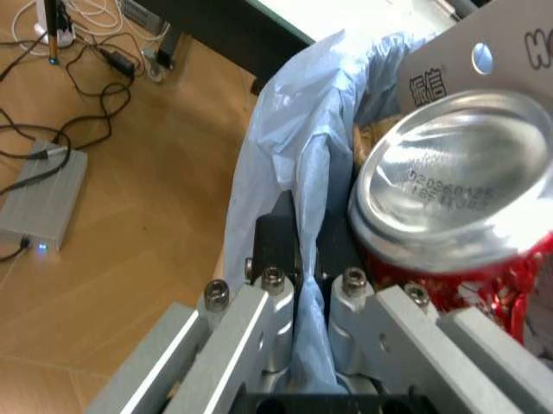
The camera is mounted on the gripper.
What's the distance from my viewpoint to the point at (67, 211) in mm? A rough figure will do. Don't use digits.
Seven hundred ninety-three millimetres
distance from the point at (15, 281) to the point at (47, 295) in mm? A rough figure will do. Don't use digits.
Seventy-four millimetres
I wonder if the point at (212, 126) is further away from the camera than the point at (41, 354). Answer yes or no.
Yes
How far does the point at (218, 132) lie from the point of view of this shot in mm? A rough figure will do. Don't use digits.
One thousand three hundred two millimetres
Work out how far the point at (212, 126) is from the point at (67, 211). Give it in mm. A rough figure will do. Don't use digits.
Six hundred sixty-four millimetres
distance camera the point at (15, 281)
Give it in mm. A rough figure will do. Don't use digits.
Six hundred ninety-five millimetres
What's the straight distance from the point at (218, 132) over to the point at (41, 354) in mm? A rough figure will do. Don't use digits.
Eight hundred eighty-four millimetres
